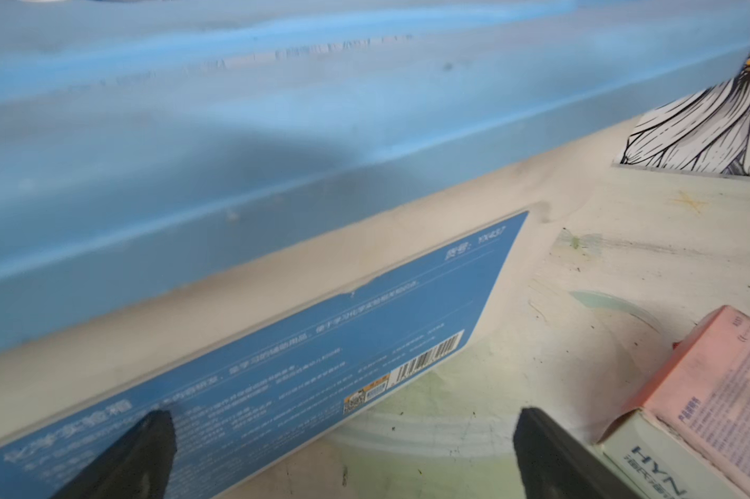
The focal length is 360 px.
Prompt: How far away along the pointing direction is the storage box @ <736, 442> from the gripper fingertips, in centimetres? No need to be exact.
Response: 3 centimetres along the approach axis.

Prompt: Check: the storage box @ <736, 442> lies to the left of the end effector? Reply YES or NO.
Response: NO.

